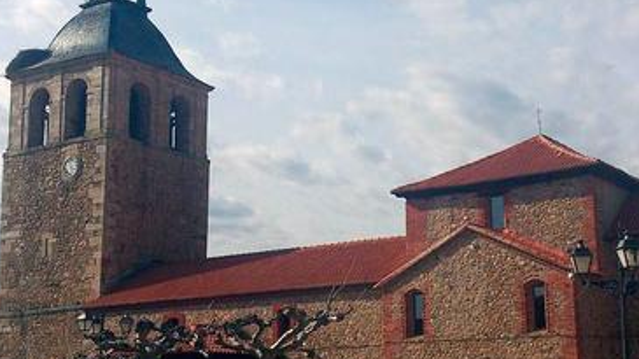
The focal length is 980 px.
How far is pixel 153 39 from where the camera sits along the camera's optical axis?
42.3m

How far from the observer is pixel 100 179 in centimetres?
3922

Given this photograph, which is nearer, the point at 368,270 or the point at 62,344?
the point at 368,270

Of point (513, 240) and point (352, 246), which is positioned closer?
point (513, 240)

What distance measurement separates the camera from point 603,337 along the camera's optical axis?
1064 inches

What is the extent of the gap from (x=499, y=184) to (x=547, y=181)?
1467 millimetres

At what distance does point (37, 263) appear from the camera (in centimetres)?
4087

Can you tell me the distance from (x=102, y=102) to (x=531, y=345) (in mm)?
21009

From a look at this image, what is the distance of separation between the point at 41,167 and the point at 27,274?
4.45 metres

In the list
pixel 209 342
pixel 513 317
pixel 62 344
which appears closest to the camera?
pixel 513 317

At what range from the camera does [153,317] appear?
35.8 m

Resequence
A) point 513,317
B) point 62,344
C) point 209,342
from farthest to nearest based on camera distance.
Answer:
point 62,344, point 209,342, point 513,317

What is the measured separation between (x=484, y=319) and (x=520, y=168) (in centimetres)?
494

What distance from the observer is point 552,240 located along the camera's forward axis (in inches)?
1116

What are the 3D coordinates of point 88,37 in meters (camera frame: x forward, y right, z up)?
(41.07, -9.53, 5.86)

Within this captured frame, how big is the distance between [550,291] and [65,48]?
965 inches

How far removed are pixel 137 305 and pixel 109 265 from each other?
3.23 metres

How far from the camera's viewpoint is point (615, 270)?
27838mm

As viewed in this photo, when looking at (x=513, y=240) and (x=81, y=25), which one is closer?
(x=513, y=240)

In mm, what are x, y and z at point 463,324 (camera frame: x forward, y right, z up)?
(27677, 4092, -4143)

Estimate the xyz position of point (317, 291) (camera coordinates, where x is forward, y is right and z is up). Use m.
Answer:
(31.23, -0.05, -3.57)

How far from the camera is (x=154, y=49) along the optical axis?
41969 mm

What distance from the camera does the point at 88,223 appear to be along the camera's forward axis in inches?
1555
